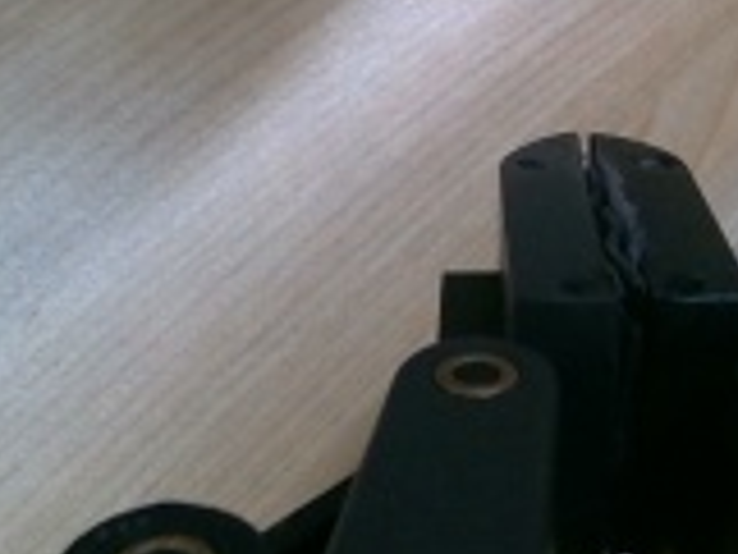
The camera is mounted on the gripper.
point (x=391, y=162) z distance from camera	5.8 in
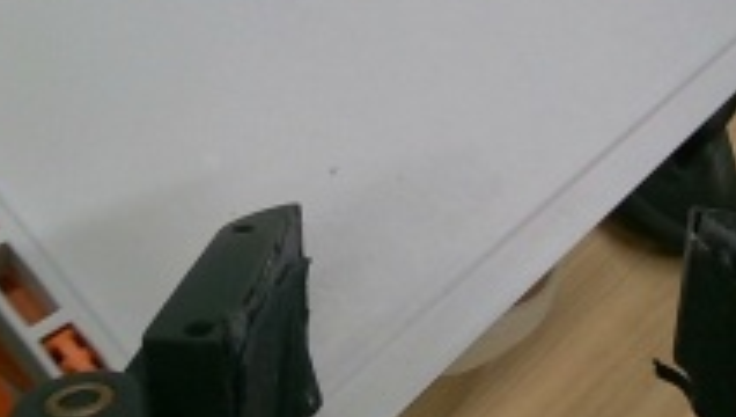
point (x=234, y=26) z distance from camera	5.8 in
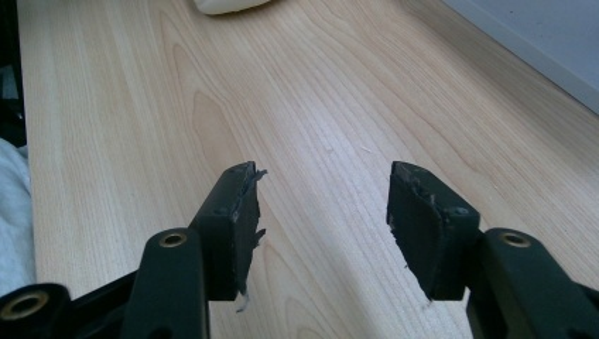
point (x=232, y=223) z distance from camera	2.8 in
